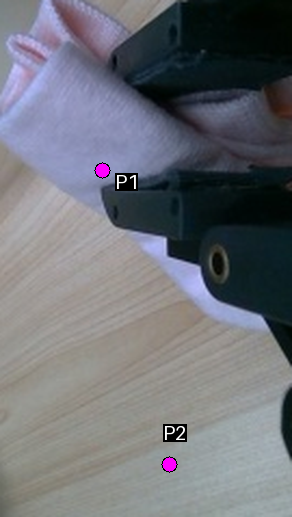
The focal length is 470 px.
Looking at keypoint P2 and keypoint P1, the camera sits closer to keypoint P1.
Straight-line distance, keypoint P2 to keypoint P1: 5.8 in.
